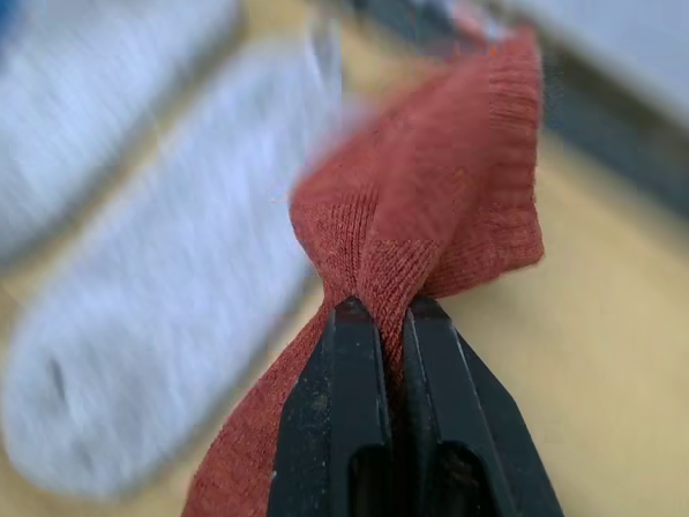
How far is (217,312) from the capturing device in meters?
0.175

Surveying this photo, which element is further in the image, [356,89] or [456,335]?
[356,89]

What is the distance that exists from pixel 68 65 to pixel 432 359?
225 millimetres

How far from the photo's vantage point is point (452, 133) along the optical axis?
96 millimetres

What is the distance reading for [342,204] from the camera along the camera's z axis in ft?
0.347

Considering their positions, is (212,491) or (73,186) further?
(73,186)

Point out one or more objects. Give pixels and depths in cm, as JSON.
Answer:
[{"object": "rust-red sock", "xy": [434, 229], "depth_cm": 9.2}]

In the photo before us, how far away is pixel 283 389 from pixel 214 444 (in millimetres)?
19

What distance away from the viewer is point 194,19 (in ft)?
0.661

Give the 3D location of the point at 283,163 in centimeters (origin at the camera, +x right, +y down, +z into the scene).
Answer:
(-2.6, -4.0, 18.8)

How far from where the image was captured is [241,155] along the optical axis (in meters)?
0.191

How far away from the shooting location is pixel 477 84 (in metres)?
0.098

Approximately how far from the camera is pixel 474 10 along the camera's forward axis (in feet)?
0.649

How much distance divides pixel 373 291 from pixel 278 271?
0.313 feet

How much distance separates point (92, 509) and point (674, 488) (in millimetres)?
210

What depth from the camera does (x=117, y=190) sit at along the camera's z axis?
0.193 meters

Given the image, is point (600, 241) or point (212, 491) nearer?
point (212, 491)

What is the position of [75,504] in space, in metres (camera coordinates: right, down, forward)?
(-0.101, 0.092, 0.165)
